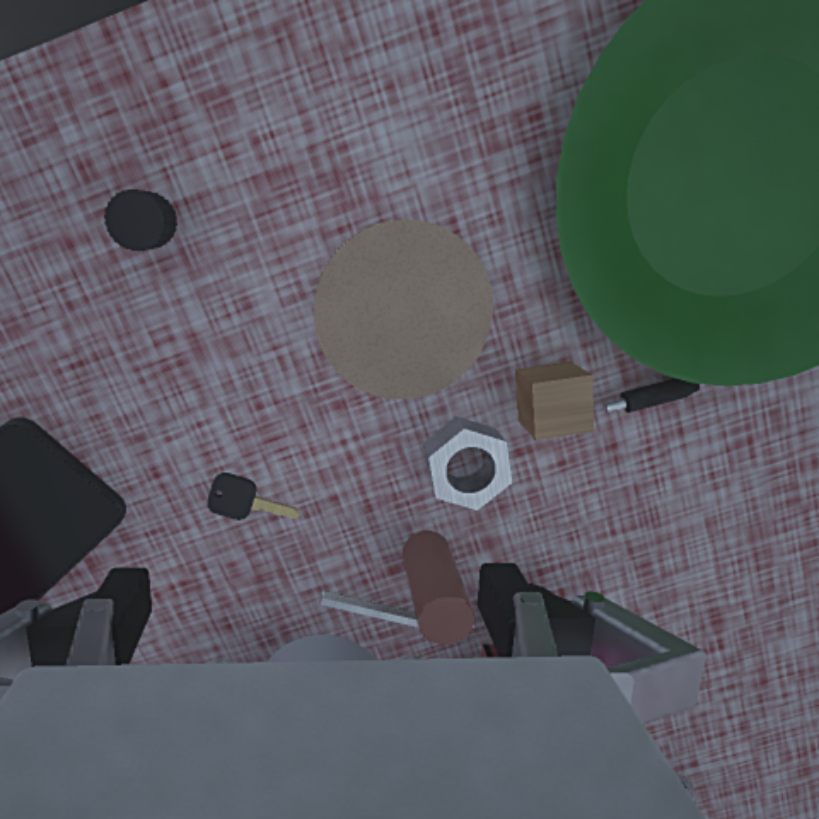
Along the hand's own axes, what displacement gets it to the cube at pixel (555, 400)?
right by 0.111 meters, up by 0.012 meters, forward by 0.133 meters
Along the hand's own axes, what displacement gets it to the cap at pixel (140, 219)?
left by 0.073 meters, up by 0.093 meters, forward by 0.138 meters
Along the hand's own axes, what displacement gets it to the cylinder at pixel (437, 589)?
right by 0.055 meters, down by 0.070 meters, forward by 0.107 meters
Along the hand's own axes, what displacement gets it to the spot at pixel (231, 171)?
left by 0.037 meters, up by 0.114 meters, forward by 0.162 meters
Along the hand's own axes, what displacement gets it to the plug at pixel (652, 396)?
right by 0.167 meters, up by 0.009 meters, forward by 0.149 meters
Along the hand's own axes, what displacement gets it to the coaster at pixel (403, 309)?
right by 0.042 meters, up by 0.052 meters, forward by 0.157 meters
